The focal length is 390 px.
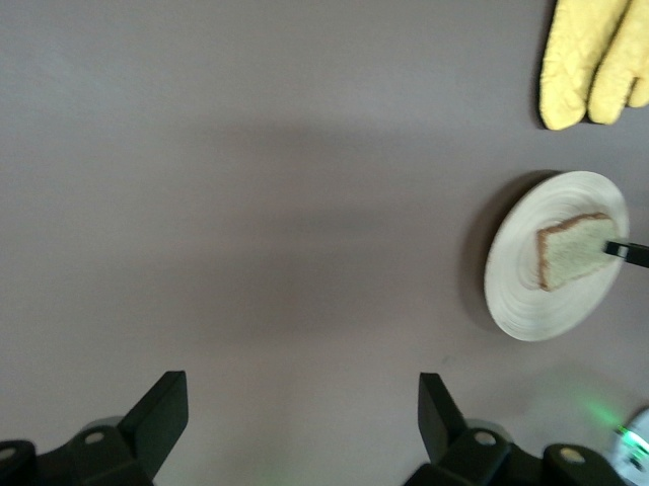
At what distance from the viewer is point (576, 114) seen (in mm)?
595

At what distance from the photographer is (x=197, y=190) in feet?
1.53

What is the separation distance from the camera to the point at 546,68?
1.836 feet

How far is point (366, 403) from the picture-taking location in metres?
0.67

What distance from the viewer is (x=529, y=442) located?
2.833 feet

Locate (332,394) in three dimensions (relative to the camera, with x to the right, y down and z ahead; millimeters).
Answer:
(7, 238, 634)

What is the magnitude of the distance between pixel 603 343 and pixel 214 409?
81.0cm

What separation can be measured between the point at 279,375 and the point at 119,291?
0.26 m

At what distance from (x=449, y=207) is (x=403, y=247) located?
95 millimetres

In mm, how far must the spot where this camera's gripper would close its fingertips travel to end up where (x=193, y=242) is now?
363

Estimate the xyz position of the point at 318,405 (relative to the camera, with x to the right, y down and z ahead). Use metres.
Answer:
(-0.014, 0.256, 0.632)

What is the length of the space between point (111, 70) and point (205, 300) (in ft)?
0.93

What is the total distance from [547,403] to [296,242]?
69.2cm

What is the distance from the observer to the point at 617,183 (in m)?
0.70

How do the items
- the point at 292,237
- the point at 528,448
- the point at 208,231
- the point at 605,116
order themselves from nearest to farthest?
the point at 208,231, the point at 292,237, the point at 605,116, the point at 528,448

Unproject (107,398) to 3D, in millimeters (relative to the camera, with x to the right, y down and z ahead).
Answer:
(-289, 199, 511)

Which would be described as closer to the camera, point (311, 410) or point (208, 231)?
point (208, 231)

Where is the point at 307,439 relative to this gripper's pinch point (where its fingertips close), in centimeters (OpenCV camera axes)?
(-2.3, 25.7, 48.3)

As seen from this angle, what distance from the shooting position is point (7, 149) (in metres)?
0.40

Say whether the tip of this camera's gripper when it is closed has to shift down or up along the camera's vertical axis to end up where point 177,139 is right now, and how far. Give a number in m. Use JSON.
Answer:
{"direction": "up", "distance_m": 0.185}

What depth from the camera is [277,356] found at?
57.8 centimetres

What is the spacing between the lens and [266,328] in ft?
1.83

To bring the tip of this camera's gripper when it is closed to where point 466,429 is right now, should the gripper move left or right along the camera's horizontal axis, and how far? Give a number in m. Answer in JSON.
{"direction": "right", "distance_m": 0.051}

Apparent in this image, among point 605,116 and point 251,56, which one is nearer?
point 251,56

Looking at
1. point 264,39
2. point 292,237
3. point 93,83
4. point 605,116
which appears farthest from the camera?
point 605,116

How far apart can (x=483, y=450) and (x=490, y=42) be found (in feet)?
1.90

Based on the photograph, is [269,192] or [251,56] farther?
[269,192]
